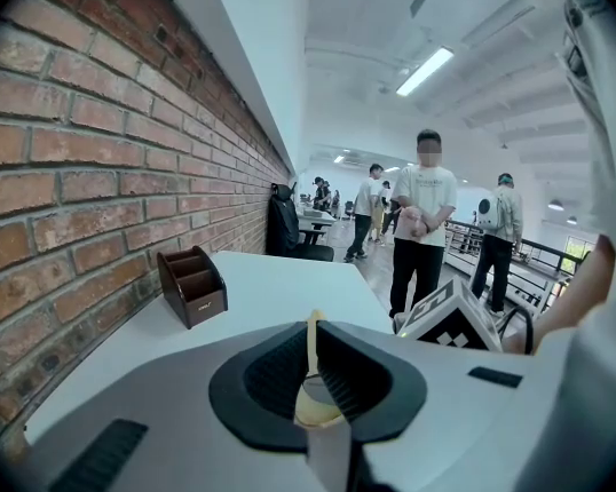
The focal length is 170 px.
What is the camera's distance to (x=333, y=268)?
2.259 ft

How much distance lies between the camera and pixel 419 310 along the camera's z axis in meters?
0.14

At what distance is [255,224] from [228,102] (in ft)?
2.72

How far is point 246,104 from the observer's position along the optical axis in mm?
683

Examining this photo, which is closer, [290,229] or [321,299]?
[321,299]

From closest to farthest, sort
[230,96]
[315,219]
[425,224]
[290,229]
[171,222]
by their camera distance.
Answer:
[171,222] → [230,96] → [425,224] → [290,229] → [315,219]

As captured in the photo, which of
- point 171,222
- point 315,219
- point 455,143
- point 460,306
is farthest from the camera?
point 455,143

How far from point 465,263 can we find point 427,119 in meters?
3.46

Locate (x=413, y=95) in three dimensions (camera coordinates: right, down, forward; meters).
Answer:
(2.095, -2.998, 2.415)

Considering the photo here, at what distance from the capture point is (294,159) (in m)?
2.25

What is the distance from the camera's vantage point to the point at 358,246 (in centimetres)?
317.5

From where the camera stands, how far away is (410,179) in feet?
3.86

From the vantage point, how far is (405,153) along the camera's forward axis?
10.060 feet

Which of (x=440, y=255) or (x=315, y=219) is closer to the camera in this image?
(x=440, y=255)

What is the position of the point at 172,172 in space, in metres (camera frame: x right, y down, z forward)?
(-0.349, -0.188, 0.357)

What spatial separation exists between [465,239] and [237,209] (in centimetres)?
525.4

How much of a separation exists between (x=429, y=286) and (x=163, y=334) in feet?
5.11

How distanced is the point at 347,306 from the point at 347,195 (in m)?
4.53

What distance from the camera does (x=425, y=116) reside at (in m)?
2.74

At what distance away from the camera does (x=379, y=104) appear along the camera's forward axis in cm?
272.3

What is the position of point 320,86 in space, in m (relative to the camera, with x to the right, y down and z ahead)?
(0.210, -2.984, 2.513)

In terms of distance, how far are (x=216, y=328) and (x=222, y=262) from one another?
0.34 metres

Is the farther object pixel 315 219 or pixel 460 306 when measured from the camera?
pixel 315 219
